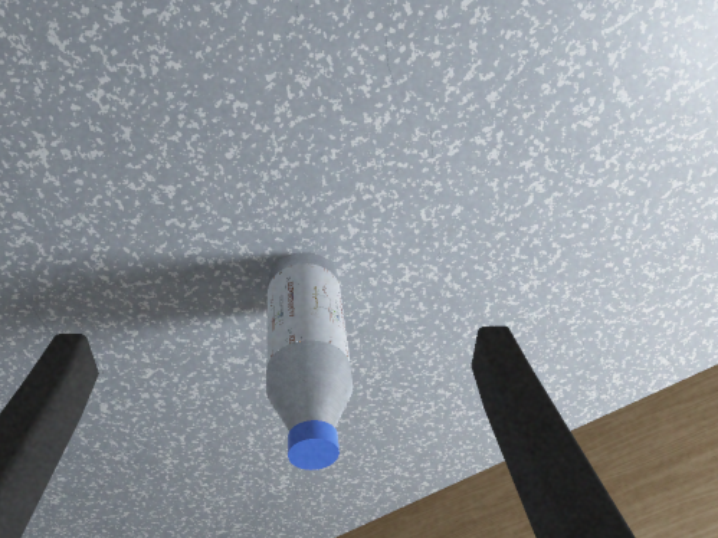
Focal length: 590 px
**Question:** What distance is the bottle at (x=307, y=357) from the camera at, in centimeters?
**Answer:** approx. 36.7 cm

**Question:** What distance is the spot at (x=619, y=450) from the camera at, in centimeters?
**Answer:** approx. 76.8 cm

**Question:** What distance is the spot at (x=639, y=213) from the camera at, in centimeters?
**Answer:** approx. 47.1 cm

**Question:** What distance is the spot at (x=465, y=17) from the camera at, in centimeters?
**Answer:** approx. 36.7 cm

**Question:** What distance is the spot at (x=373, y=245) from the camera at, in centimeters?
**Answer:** approx. 46.1 cm

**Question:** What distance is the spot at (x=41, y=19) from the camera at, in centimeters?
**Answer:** approx. 33.8 cm

